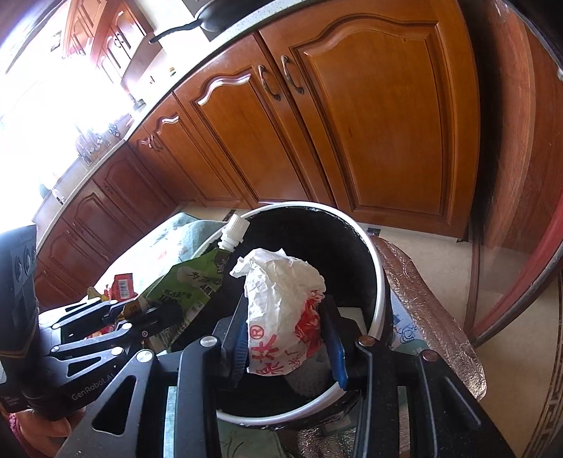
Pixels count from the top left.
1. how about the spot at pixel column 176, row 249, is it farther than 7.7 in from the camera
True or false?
true
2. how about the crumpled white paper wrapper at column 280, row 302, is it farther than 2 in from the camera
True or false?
true
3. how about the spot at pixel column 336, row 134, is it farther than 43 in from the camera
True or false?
false
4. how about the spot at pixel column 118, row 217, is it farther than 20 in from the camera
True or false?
true
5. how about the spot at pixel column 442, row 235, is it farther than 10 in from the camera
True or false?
true
